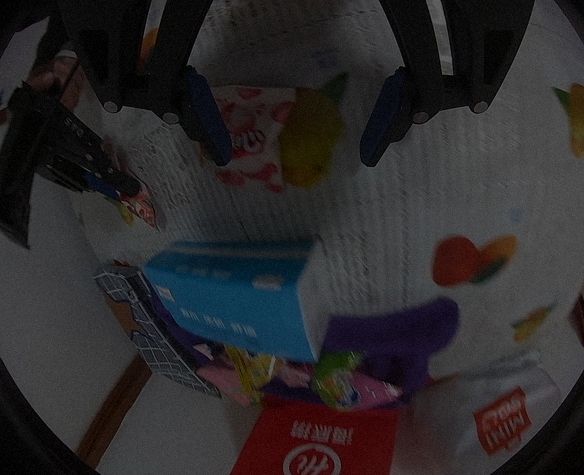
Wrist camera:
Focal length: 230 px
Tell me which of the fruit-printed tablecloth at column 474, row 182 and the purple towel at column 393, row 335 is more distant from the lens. the purple towel
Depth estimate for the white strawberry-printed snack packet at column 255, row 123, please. 0.123 m
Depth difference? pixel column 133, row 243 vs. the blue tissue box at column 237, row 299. 0.121 m
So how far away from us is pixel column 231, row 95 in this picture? 0.117 m
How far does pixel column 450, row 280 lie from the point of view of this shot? 0.147 m
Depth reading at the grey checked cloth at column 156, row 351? 0.391 m
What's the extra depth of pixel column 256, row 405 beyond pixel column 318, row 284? 0.172 m
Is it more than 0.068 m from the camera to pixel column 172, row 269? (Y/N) Y
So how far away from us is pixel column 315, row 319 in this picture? 0.149 m
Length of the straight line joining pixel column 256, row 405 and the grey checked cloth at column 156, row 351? 0.265 m
